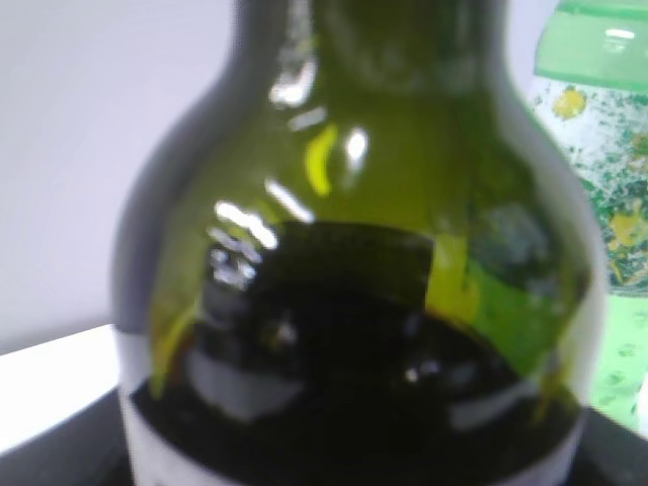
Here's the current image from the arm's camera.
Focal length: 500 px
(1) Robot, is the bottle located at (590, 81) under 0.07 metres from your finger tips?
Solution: no
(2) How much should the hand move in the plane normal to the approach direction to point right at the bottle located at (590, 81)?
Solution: 0.070 metres right, 0.062 metres up
